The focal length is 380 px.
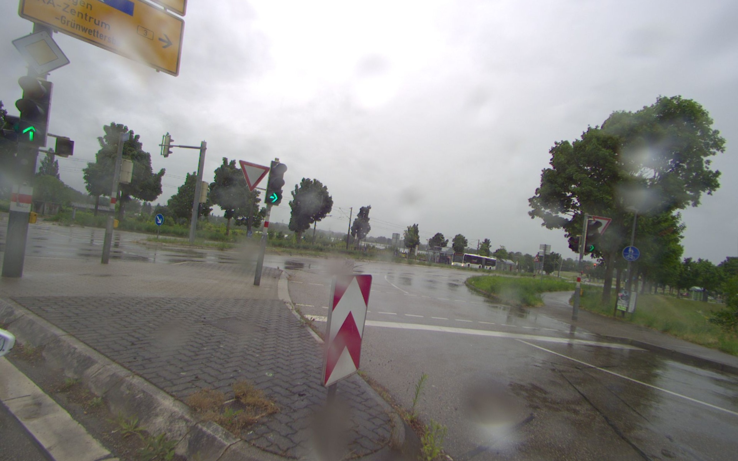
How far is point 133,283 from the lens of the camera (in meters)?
7.98

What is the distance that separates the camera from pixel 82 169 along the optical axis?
34589 millimetres

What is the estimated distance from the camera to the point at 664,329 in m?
13.1

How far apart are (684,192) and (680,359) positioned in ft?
37.4

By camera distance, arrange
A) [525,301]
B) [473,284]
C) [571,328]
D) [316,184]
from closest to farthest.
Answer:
[571,328], [525,301], [473,284], [316,184]

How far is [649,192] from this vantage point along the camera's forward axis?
15635 mm

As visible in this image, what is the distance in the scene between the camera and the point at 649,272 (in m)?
53.2

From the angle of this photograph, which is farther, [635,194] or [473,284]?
[473,284]

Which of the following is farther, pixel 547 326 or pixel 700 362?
pixel 547 326

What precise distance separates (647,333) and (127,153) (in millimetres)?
42566

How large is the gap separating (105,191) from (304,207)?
71.8 feet

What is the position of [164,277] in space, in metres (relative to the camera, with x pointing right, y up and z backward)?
(-5.13, -0.87, -9.43)

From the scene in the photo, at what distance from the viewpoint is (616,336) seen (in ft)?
36.2

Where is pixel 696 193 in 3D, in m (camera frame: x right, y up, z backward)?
(14.53, 2.06, -16.93)

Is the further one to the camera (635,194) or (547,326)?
(635,194)

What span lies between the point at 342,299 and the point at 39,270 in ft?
22.0

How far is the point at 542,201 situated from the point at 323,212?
3495 cm

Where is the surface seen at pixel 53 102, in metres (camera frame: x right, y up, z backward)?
(-5.88, 2.47, -7.03)

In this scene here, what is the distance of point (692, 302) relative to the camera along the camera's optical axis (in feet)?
251

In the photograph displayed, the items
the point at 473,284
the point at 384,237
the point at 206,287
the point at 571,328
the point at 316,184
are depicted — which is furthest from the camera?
the point at 316,184

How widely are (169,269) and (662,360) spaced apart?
12.6m

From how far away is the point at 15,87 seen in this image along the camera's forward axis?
667cm

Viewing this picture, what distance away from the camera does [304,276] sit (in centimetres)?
1507
